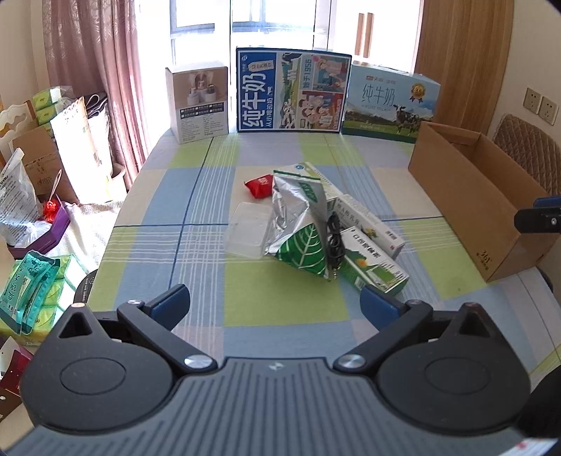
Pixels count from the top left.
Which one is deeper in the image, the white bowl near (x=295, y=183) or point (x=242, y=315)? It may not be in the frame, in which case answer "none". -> none
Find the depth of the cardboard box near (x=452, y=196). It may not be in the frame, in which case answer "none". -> Roughly 404 millimeters.
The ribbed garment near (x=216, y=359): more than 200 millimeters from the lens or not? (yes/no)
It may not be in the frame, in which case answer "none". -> none
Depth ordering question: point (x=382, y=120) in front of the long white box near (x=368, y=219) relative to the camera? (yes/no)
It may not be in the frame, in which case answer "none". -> No.
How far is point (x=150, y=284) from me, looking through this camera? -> Roughly 309 millimeters.
